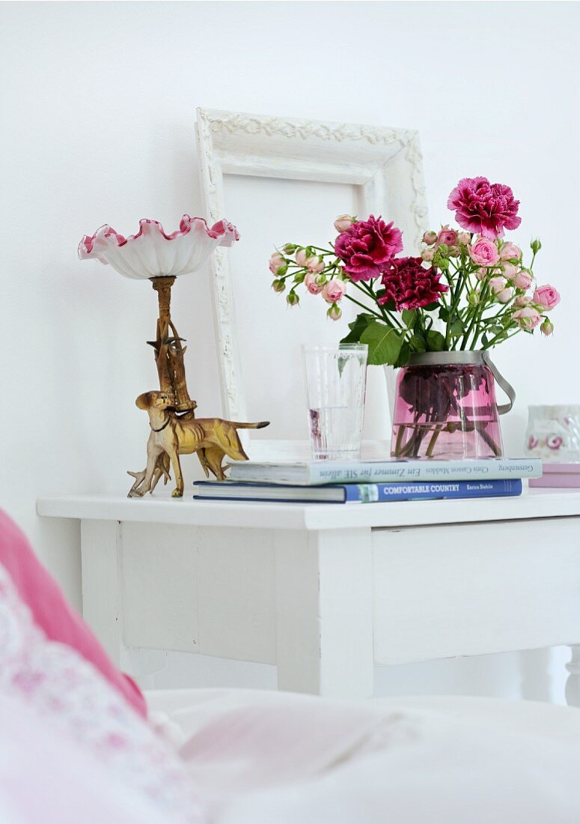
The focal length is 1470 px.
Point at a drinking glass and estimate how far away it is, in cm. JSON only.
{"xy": [336, 398], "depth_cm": 151.5}
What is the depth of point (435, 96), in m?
1.918
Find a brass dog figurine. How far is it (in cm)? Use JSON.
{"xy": [183, 443], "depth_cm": 153.7}
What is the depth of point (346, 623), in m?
1.363
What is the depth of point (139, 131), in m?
1.717
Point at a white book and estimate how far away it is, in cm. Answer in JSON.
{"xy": [382, 470], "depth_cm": 139.1}
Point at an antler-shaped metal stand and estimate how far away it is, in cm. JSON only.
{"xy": [171, 349], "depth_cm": 158.9}
